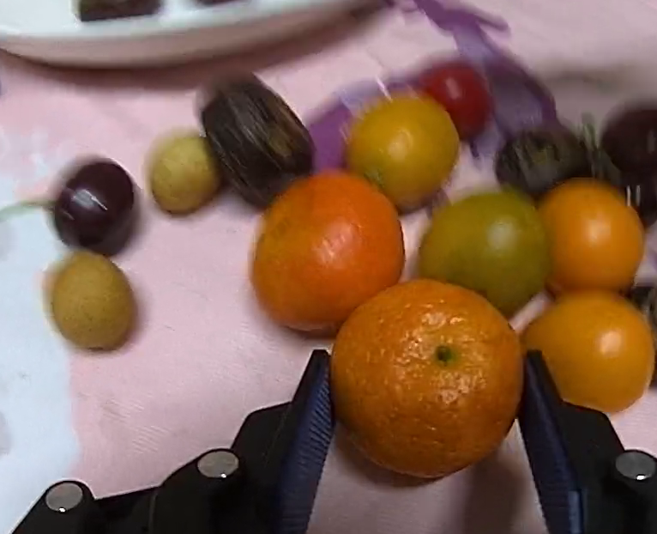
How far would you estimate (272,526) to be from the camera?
0.070 meters

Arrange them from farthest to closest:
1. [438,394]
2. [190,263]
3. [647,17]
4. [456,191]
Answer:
[647,17] > [456,191] > [190,263] > [438,394]

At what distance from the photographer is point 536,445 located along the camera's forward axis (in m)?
0.093

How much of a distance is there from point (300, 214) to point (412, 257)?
0.051 m

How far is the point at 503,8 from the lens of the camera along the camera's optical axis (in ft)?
0.877

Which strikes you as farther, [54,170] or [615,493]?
[54,170]

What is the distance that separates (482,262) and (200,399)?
0.271 feet

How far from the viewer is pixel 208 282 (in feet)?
0.512

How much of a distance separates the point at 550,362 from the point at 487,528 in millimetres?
46

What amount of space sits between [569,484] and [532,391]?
0.105ft

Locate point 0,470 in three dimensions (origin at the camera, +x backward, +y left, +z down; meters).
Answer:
(-0.116, 0.092, 0.055)

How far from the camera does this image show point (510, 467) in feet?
0.418

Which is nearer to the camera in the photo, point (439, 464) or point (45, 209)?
point (439, 464)

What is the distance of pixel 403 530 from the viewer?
0.118 m

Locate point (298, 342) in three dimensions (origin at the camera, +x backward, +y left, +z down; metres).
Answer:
(-0.148, 0.009, 0.021)

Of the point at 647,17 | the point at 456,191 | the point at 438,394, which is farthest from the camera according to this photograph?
the point at 647,17

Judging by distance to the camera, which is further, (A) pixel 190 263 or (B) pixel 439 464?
(A) pixel 190 263

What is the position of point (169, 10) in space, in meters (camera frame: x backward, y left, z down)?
(-0.220, 0.079, -0.117)

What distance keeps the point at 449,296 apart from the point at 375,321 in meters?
0.017

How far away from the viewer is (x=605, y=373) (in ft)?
0.388

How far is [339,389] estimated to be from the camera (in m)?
0.112

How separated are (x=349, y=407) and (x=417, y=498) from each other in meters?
0.036

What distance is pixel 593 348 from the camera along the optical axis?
120 mm
